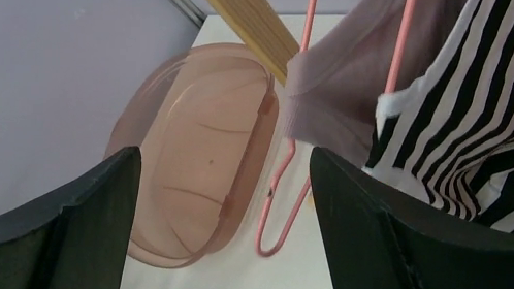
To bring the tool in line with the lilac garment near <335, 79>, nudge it right.
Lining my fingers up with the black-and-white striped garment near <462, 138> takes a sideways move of 172 millimeters right.
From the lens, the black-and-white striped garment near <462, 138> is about 291 millimeters away.
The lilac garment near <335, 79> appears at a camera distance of 271 millimeters.
